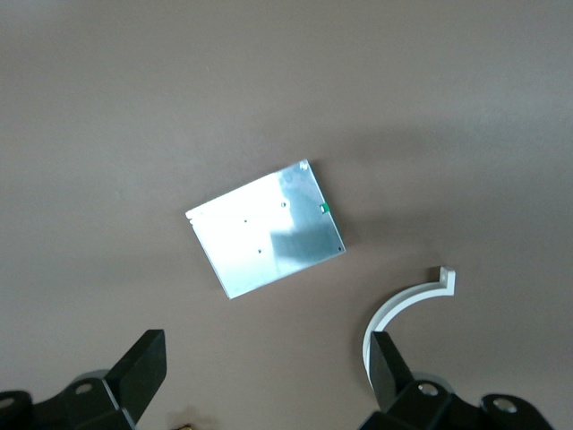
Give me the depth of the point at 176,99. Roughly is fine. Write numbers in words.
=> Thirty-six centimetres
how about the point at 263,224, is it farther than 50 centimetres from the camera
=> No
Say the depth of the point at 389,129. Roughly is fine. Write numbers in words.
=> Thirty-five centimetres
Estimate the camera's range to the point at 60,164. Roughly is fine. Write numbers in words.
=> Thirty-eight centimetres
